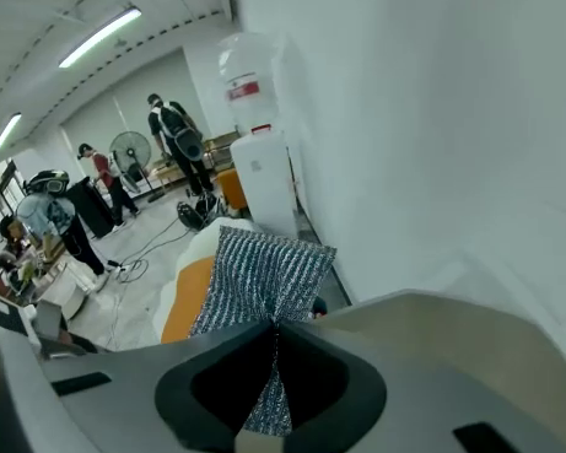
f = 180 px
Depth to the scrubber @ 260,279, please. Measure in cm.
Around 12.2 cm.
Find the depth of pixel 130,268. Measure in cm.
161.6 cm from the camera.
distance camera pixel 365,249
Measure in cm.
Around 59.9 cm.
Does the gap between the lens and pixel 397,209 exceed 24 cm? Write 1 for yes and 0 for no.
1
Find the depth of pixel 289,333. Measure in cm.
About 9.2 cm from the camera.
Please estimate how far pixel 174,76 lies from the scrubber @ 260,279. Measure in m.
Approximately 3.908 m.
